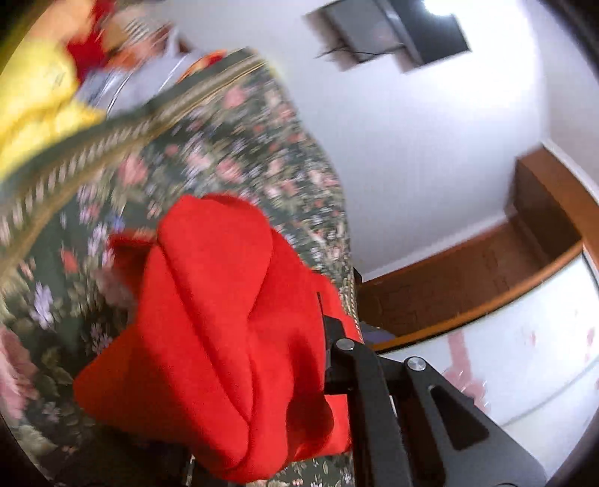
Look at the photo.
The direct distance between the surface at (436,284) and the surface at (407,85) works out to 1.724 m.
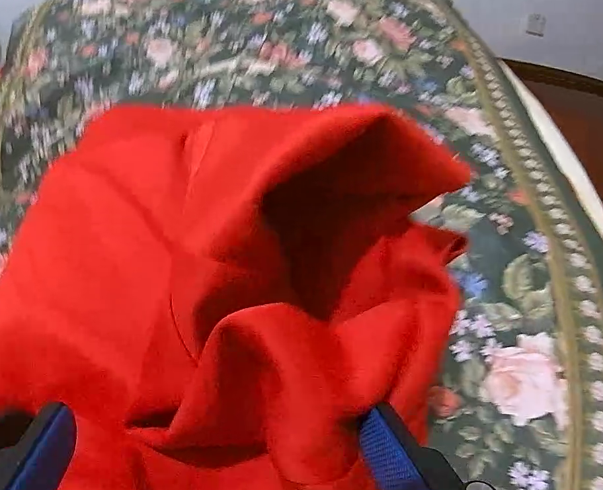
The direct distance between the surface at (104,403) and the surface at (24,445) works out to 0.056 m.
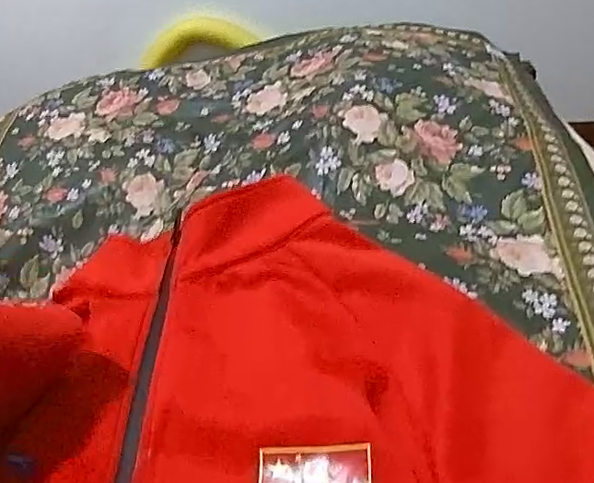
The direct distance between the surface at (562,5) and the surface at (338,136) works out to 1.121 m.
